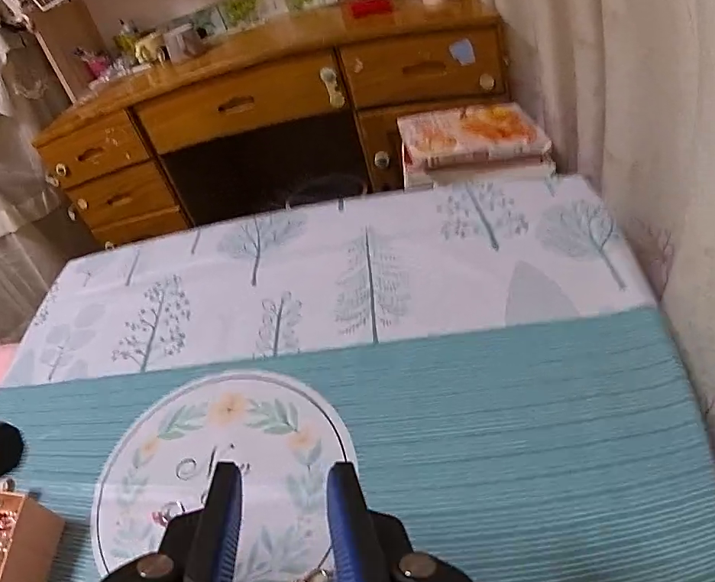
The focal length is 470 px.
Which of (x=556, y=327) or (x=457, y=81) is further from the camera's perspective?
(x=457, y=81)

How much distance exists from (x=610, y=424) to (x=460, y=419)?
0.338 ft

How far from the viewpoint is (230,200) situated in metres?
1.325

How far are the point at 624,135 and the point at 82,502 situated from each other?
0.663 metres

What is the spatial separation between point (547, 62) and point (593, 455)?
28.43 inches

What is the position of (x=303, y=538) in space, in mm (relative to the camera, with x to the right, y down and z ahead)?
(-29, 146, 249)

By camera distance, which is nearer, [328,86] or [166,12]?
[328,86]

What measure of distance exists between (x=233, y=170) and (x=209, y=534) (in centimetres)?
131.5

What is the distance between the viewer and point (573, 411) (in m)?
0.275

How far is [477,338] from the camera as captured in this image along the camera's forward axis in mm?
334

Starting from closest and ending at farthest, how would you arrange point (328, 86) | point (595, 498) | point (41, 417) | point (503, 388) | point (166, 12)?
1. point (595, 498)
2. point (503, 388)
3. point (41, 417)
4. point (328, 86)
5. point (166, 12)

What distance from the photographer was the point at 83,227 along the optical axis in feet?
4.151

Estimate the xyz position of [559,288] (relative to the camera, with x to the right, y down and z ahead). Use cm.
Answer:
(16.3, -0.6, 35.1)

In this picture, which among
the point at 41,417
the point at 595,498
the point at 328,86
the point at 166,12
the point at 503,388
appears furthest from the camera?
the point at 166,12

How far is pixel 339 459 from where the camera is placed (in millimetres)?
285

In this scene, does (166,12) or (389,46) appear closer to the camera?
(389,46)

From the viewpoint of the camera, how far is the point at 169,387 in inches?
14.12

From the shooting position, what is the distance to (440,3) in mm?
942

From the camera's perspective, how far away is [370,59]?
879mm

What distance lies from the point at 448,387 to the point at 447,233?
165 millimetres

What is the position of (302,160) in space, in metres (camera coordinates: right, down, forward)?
(-0.142, -0.357, 1.242)

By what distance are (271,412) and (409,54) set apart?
809 millimetres

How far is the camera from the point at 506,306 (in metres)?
0.351
